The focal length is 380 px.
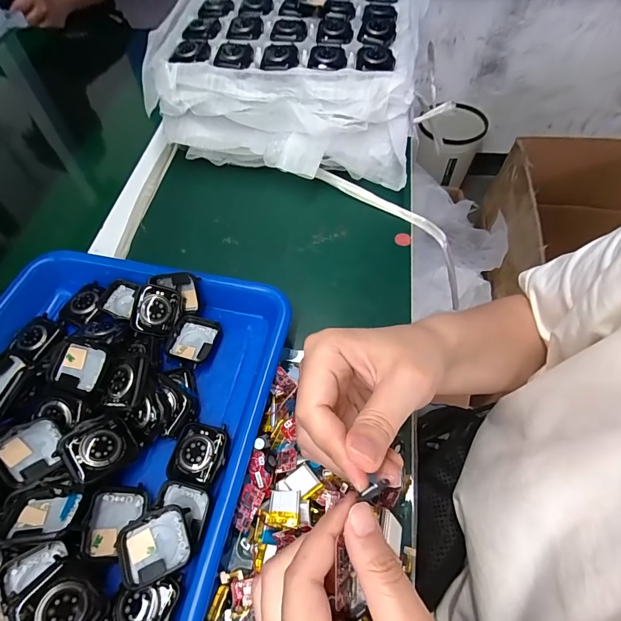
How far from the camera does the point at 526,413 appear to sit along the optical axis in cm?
27.7

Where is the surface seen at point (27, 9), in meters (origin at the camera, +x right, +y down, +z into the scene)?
(-0.593, -0.622, 0.800)

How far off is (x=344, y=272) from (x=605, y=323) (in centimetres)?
21.7

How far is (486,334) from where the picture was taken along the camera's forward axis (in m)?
0.28

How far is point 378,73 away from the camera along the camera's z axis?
0.38 metres

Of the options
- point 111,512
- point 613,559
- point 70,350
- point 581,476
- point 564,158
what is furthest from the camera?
point 564,158

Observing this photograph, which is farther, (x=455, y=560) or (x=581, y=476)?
(x=455, y=560)

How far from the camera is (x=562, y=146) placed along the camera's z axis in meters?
0.81

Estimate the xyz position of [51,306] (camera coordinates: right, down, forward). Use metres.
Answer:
(-0.234, -0.002, 0.327)

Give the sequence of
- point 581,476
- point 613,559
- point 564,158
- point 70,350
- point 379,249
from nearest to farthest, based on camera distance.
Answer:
point 613,559 < point 581,476 < point 70,350 < point 379,249 < point 564,158

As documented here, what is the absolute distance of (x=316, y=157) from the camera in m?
0.42

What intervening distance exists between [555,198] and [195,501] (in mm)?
1005

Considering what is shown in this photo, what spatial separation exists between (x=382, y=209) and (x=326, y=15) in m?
0.22

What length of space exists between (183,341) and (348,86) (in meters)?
0.29

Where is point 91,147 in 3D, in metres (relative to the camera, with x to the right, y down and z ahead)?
(-0.520, -0.379, 0.892)

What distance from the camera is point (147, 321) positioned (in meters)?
0.30

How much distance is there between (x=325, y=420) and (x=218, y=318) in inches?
7.06

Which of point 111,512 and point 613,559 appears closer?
point 613,559

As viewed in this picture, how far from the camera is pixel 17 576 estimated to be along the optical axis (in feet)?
0.64

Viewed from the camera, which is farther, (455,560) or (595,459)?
(455,560)

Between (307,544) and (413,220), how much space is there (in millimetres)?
342

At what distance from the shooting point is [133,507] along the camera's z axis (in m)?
0.23

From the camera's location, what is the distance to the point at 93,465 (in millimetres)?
227
